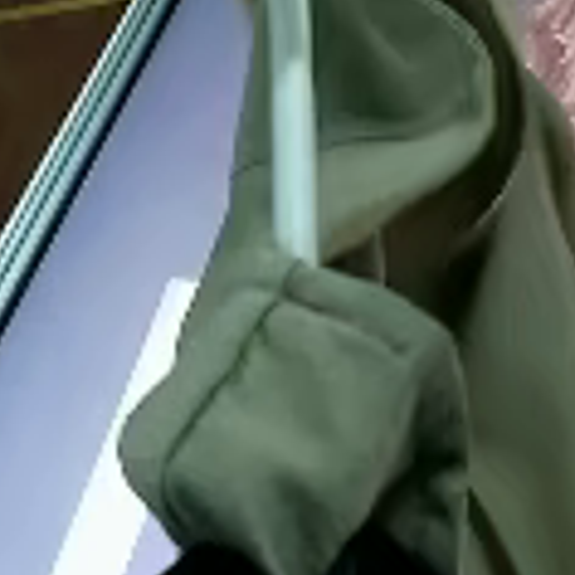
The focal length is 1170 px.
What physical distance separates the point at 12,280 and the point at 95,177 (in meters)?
0.133

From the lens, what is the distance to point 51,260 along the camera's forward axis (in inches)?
43.93

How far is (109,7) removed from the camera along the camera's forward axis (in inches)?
120.84

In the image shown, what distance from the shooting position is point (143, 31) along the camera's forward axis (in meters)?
1.294

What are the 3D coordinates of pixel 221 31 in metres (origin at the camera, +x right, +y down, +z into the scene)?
(-0.068, -0.265, 1.218)

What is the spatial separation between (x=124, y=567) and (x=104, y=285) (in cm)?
30.1

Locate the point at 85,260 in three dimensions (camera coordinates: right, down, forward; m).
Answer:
(-0.189, -0.025, 1.090)

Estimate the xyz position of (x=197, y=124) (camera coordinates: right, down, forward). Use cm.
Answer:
(-8.7, -15.8, 113.9)

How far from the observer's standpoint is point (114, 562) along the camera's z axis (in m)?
0.845

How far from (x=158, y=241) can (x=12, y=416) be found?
0.203m

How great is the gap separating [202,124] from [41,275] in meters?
0.212

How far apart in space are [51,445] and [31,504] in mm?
54

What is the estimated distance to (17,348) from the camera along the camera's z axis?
3.480 ft

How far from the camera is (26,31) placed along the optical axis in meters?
3.219

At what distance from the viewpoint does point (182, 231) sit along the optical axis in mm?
1046

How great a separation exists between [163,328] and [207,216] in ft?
0.406

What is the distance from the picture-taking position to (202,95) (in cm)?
116.4

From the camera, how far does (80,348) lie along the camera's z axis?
101.5 cm
